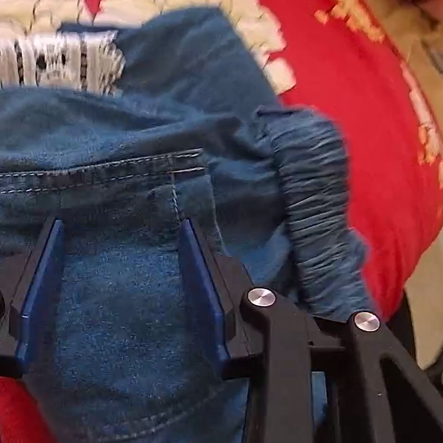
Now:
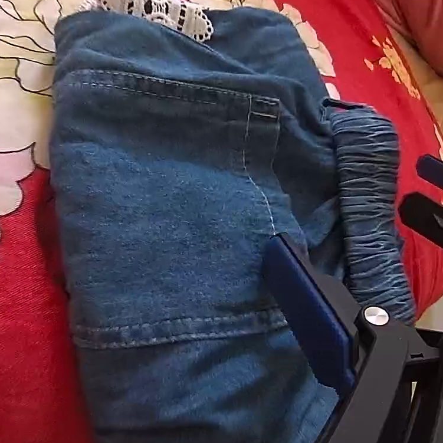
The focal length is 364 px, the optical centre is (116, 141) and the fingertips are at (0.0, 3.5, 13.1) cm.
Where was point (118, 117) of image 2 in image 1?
[31, 222]
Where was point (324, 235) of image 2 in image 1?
[279, 266]
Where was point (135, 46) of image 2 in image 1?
[31, 128]
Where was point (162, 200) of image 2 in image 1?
[93, 308]
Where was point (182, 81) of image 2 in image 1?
[88, 165]
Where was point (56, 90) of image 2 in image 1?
out of view
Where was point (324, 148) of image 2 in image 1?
[264, 175]
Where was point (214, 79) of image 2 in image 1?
[124, 150]
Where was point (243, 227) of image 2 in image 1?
[181, 319]
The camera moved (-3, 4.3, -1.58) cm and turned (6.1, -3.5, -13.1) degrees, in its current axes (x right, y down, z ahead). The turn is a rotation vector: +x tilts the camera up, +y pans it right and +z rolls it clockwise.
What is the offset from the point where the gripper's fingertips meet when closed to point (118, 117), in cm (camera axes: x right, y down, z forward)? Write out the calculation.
In image 1: (31, 222)
Lens distortion: small
Corrected for the turn = (31, 222) rotated by (-6.1, 3.5, 13.1) degrees = (31, 243)
Disparity in y = 243 − 117 = 126 px
Pixels from centre = 243 − 141 = 102 px
Depth = (focal length × move down − pixels from centre × move ahead) ÷ disparity = (364 × 4.3 − 102 × (-1.58)) ÷ 126 = (1565.2 − (-161.16)) ÷ 126 = 1726.36 ÷ 126 = 13.7 cm
Right of the camera = (x − centre x) × depth ÷ focal length = (118 − 116) × 13.7 ÷ 364 = 0.1 cm
Down from the camera = (y − centre y) × depth ÷ focal length = (117 − 141) × 13.7 ÷ 364 = -0.9 cm
Offset = (right, down, depth) − fingertips = (0.1, -0.9, 13.7) − (0.0, 3.5, 13.1) = (0.1, -4.4, 0.6) cm
If I closed now, would that point be between the fingertips? no
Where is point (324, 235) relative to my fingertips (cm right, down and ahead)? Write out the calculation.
In image 1: (279, 266)
Lens distortion: too large to triangulate
Depth ≈ 12.1 cm
Right of the camera ≈ 8.1 cm
Down from the camera ≈ 3.6 cm
Offset = (right, down, depth) − fingertips = (8.1, 3.6, 12.1) − (0.0, 3.5, 13.1) = (8.1, 0.1, -1.0) cm
If I closed now, would that point be between the fingertips? no
